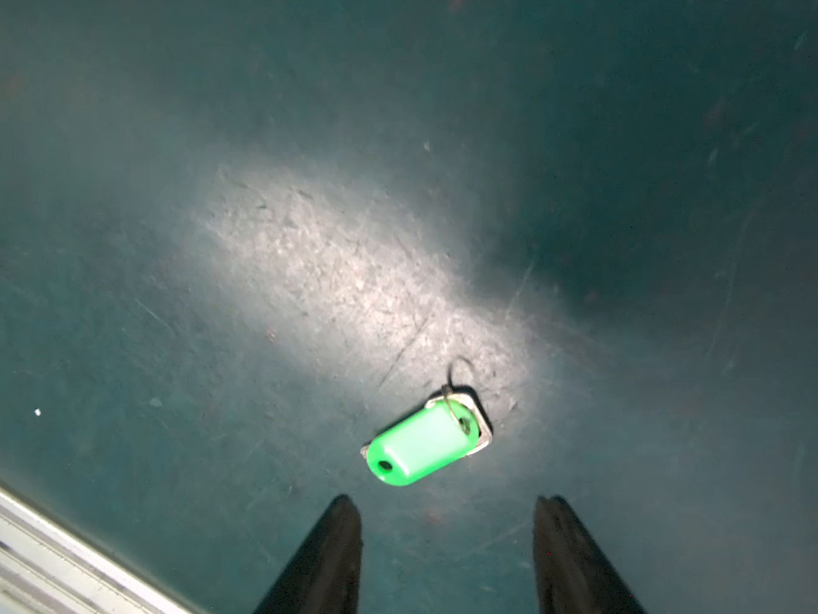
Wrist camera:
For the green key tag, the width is 2.3cm.
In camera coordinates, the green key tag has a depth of 15.2cm.
